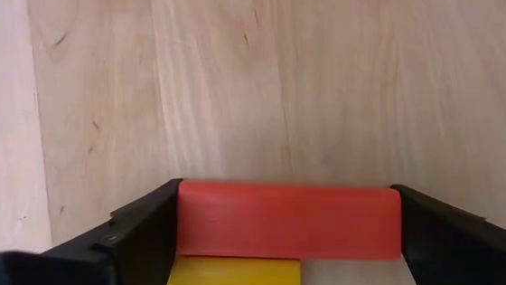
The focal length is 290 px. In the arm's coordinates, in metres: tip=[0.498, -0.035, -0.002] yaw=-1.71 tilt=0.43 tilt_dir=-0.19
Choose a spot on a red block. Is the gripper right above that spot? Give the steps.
Red block: pixel (288, 222)
Where the gripper would land: (292, 202)
Gap right in the picture ≈ -0.002 m
Gap up in the picture ≈ -0.005 m
Picture right, in the arm's axes = (cos(yaw), sin(yaw)) = (cos(-1.71), sin(-1.71)) = (-0.139, -0.990)
Picture up, in the arm's axes = (-sin(yaw), cos(yaw)) = (0.990, -0.139)
Move = gap right × picture right + gap up × picture up = -0.002 × (-0.139, -0.990) + (-0.005) × (0.990, -0.139) = (-0.005, 0.003) m
Goal = tip + move = (0.498, -0.035) + (-0.005, 0.003) = (0.493, -0.032) m
Length of the move = √((-0.005)² + 0.003²) = 0.006 m
Lined up (within 0.02 m)? 0.006 < 0.02, so yes
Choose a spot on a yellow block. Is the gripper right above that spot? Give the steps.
Yellow block: pixel (231, 284)
Where the gripper would land: (292, 202)
Gap right in the picture ≈ -0.021 m
Gap up in the picture ≈ -0.025 m
Picture right, in the arm's axes = (cos(yaw), sin(yaw)) = (cos(-1.71), sin(-1.71)) = (-0.139, -0.990)
Picture up, in the arm's axes = (-sin(yaw), cos(yaw)) = (0.990, -0.139)
Move = gap right × picture right + gap up × picture up = -0.021 × (-0.139, -0.990) + (-0.025) × (0.990, -0.139) = (-0.022, 0.024) m
Goal = tip + move = (0.498, -0.035) + (-0.022, 0.024) = (0.476, -0.011) m
Length of the move = √((-0.022)² + 0.024²) = 0.033 m
Lined up (within 0.02 m)? 0.033 ≥ 0.02, so no
